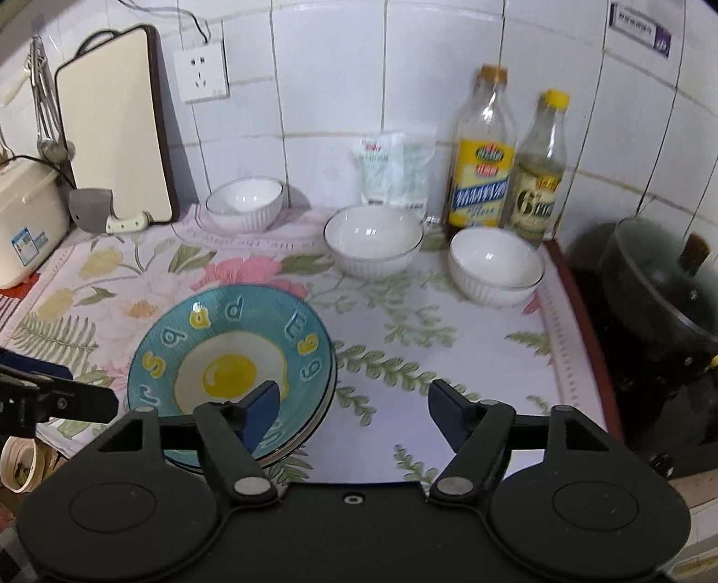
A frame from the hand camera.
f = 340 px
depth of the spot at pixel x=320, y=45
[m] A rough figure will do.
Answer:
Roughly 0.38 meters from the viewpoint.
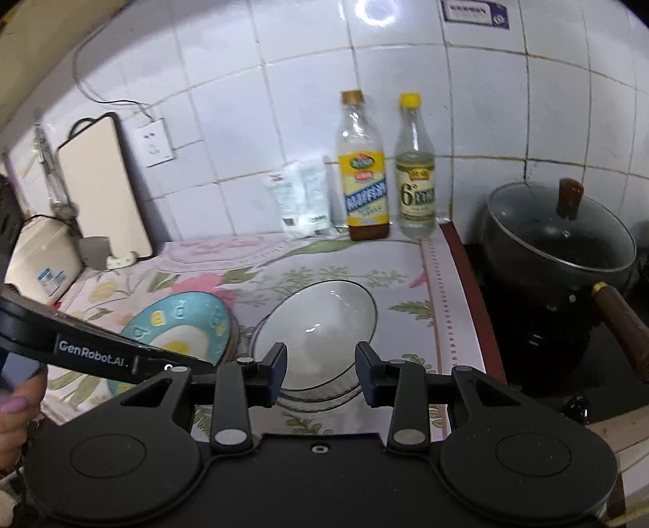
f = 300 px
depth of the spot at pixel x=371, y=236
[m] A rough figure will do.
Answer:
Roughly 0.53 meters from the viewpoint.
